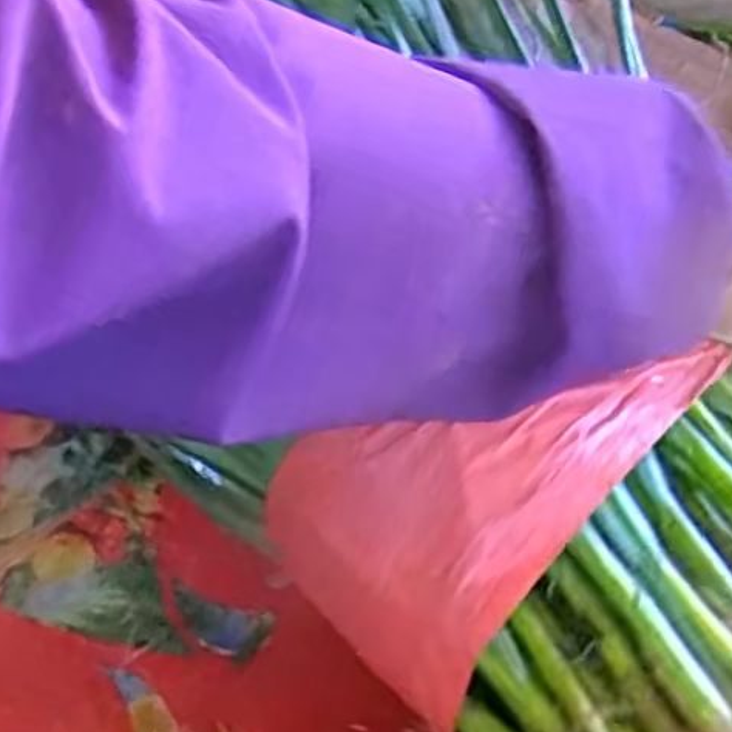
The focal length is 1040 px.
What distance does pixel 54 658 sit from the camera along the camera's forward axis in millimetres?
545

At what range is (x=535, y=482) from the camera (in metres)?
0.345

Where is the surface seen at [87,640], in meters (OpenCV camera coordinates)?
(-0.140, 0.136, 0.549)

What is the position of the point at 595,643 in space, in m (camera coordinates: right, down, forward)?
(0.072, 0.086, 0.336)

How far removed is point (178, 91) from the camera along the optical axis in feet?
0.765

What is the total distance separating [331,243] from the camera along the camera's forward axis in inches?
11.44

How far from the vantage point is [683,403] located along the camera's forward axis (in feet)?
1.234

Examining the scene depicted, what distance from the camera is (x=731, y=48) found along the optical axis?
0.709 meters

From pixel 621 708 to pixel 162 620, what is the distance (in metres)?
0.289

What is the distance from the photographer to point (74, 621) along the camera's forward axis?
55.7 cm

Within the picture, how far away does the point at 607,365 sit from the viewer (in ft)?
1.112

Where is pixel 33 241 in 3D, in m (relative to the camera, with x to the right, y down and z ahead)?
(-0.068, -0.026, 0.214)

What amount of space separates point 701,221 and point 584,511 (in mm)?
104

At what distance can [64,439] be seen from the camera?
0.611 meters
